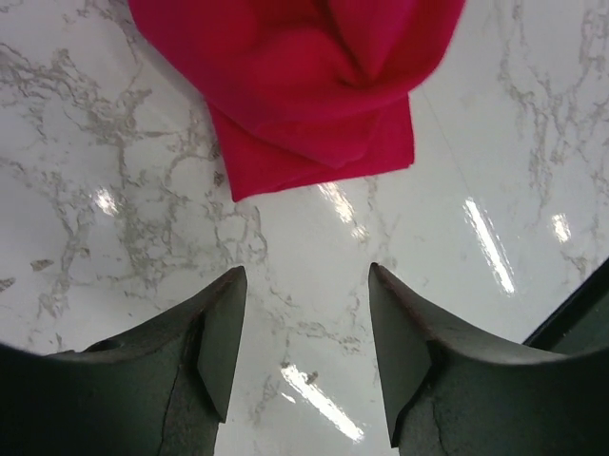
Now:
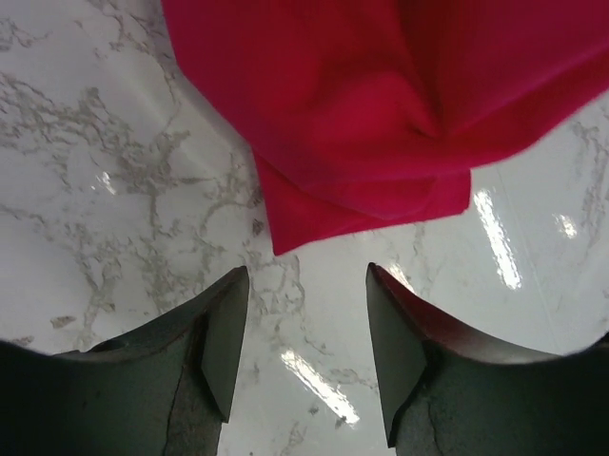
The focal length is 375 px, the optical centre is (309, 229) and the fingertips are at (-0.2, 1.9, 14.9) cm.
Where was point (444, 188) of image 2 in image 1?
[385, 133]
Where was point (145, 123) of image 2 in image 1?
[111, 81]
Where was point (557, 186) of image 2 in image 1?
[501, 148]
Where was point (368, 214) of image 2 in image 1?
[318, 161]
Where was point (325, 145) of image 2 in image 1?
[265, 89]
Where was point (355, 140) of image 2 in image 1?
[292, 84]
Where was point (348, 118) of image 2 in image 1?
[283, 64]
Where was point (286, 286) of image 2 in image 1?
[249, 236]
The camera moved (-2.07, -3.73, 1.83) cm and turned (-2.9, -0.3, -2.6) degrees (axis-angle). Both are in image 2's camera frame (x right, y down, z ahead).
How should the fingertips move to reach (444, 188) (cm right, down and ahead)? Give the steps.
Match in image 1: (385, 133)
Lens distortion: small
Without the rotation = (385, 133) rotated by (2.9, 0.3, 2.6) degrees = (393, 116)
Parallax in y = 116 - 188 = -72 px
Pixels from centre = 116 - 229 = -113 px
Depth = (focal length * move down - pixels from centre * move ahead) / parallax = (375 * (-3.73) - (-113) * 1.83) / (-72) = (-1398.75 - (-206.79)) / (-72) = -1191.96 / (-72) = 16.6 cm
Right of the camera = (x - centre x) * depth / focal length = (444 - 309) * 16.6 / 375 = 6.0 cm
Down from the camera = (y - centre y) * depth / focal length = (188 - 229) * 16.6 / 375 = -1.8 cm
Offset = (right, down, depth) - fingertips = (6.0, -1.8, 16.6) - (-0.2, 1.9, 14.9) = (6.2, -3.7, 1.7) cm
Would the fingertips close on that exact spot? no
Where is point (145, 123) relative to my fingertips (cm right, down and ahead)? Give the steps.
Match in image 1: (111, 81)
Lens distortion: small
Without the rotation = (111, 81) rotated by (2.9, 0.3, 2.6) degrees = (117, 50)
Parallax in y = 50 - 123 = -73 px
Pixels from centre = 50 - 229 = -179 px
Depth = (focal length * move down - pixels from centre * move ahead) / parallax = (375 * (-3.73) - (-179) * 1.83) / (-73) = (-1398.75 - (-327.57)) / (-73) = -1071.18 / (-73) = 14.7 cm
Right of the camera = (x - centre x) * depth / focal length = (145 - 309) * 14.7 / 375 = -6.4 cm
Down from the camera = (y - centre y) * depth / focal length = (123 - 229) * 14.7 / 375 = -4.2 cm
Offset = (right, down, depth) - fingertips = (-6.4, -4.2, 14.7) - (-0.2, 1.9, 14.9) = (-6.2, -6.1, -0.2) cm
Would the fingertips close on that exact spot? no
